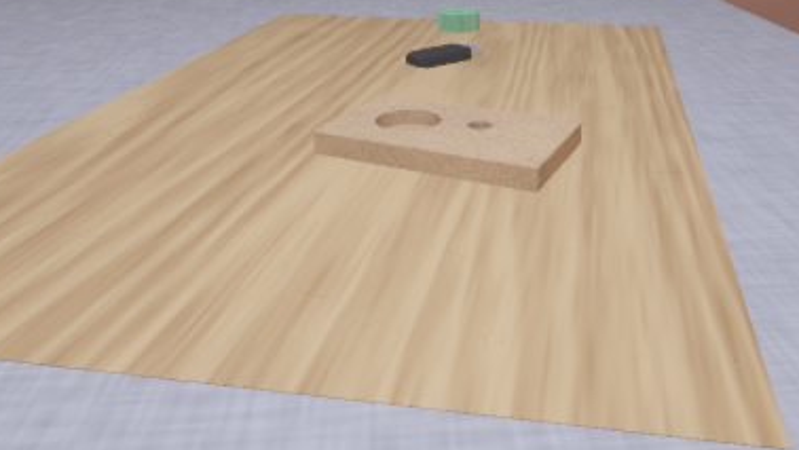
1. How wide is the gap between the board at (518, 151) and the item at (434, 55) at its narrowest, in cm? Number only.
8.4
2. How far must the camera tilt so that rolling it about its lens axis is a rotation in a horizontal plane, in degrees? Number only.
63
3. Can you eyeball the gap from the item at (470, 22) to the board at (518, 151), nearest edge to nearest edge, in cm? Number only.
18.4
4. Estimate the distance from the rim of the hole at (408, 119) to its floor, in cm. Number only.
0.7
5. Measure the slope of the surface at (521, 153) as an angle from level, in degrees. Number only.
1
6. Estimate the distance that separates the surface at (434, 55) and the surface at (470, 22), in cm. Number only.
10.0
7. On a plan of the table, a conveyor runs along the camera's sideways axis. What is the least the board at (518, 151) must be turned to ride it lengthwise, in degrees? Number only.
29
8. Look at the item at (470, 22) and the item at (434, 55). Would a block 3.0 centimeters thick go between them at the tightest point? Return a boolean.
True
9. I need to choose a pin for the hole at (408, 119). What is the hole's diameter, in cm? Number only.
2.9
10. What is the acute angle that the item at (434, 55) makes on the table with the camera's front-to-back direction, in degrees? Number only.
56
